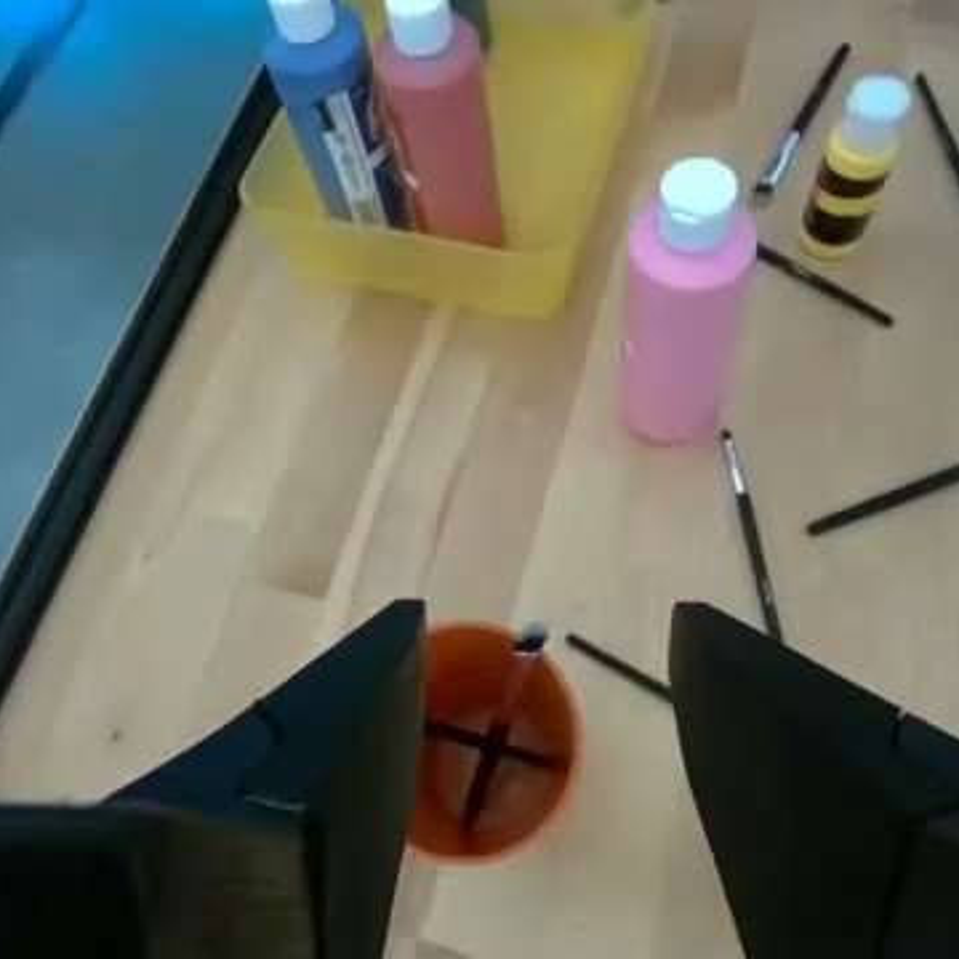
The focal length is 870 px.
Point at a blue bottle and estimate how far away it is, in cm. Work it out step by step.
Location: (318, 43)
Opposite edges: (292, 125), (373, 106)
Size in pixels = sqrt((373 - 292)^2 + (125 - 106)^2) = 83 px
Actual size: about 4.1 cm
Depth = focal length * actual size / size in pixels = 870 * 4.1 / 83 = 43.0 cm
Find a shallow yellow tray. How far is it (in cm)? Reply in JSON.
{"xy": [560, 57], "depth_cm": 56.7}
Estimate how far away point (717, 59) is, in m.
0.549
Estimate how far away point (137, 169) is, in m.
1.778
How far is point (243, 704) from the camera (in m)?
0.422
